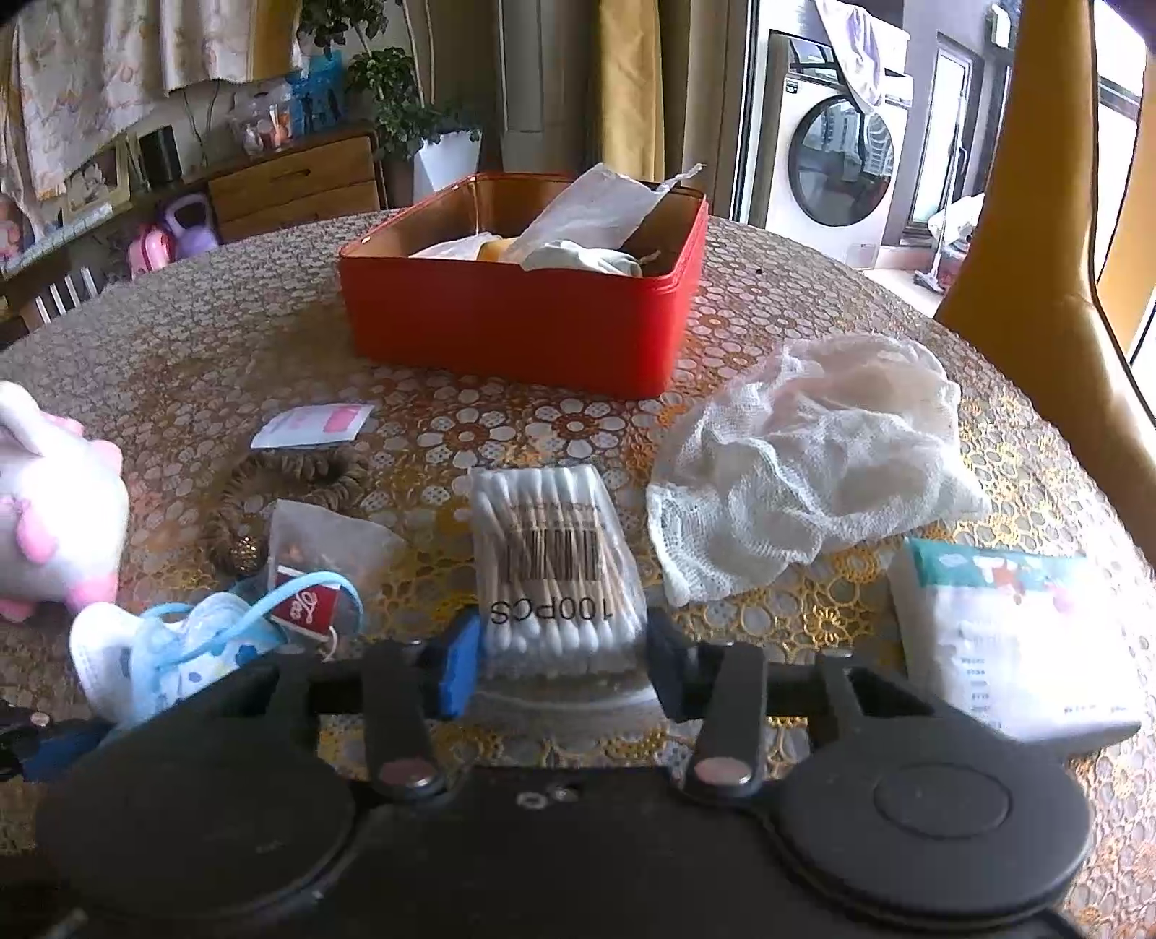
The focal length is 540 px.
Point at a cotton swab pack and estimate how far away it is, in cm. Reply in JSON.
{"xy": [553, 557], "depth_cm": 13.9}
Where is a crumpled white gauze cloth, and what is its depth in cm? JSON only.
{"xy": [810, 462], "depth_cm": 19.2}
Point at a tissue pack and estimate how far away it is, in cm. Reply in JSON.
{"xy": [1012, 635], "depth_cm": 13.0}
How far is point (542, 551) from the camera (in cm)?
14.0
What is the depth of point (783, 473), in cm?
19.0
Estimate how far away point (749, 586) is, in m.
0.173
